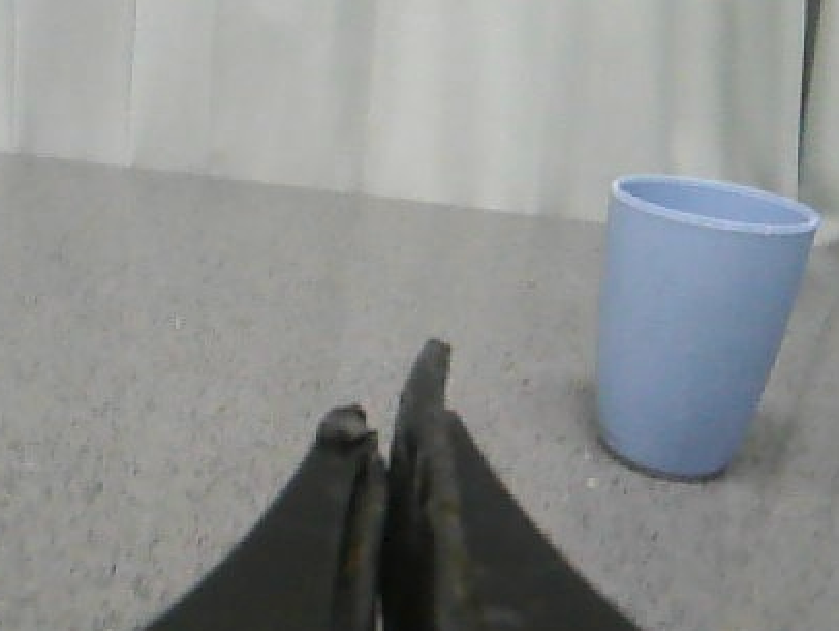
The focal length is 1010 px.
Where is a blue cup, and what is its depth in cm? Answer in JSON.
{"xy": [705, 255], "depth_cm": 36.6}
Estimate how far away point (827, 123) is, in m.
0.779
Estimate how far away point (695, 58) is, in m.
0.768
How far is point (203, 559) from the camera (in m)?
0.315
